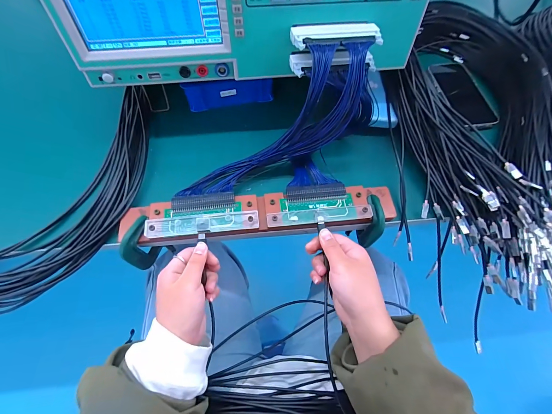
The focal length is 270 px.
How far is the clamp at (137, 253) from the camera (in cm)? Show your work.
Edges: (147, 217), (121, 257)
Actual span ≈ 6.4 cm
Span in pixels = √((147 - 121)² + (257 - 217)²) = 48 px
Distance = focal length × actual span / span in pixels = 270 × 6.4 / 48 = 36.0 cm
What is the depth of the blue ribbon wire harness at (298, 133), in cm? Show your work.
Edges: (175, 197), (378, 28)
Actual span ≈ 32.9 cm
Span in pixels = √((378 - 175)² + (197 - 28)²) = 264 px
Distance = focal length × actual span / span in pixels = 270 × 32.9 / 264 = 33.6 cm
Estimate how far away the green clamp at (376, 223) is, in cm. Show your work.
Edges: (379, 198), (362, 247)
Actual span ≈ 7.4 cm
Span in pixels = √((379 - 362)² + (247 - 198)²) = 52 px
Distance = focal length × actual span / span in pixels = 270 × 7.4 / 52 = 38.4 cm
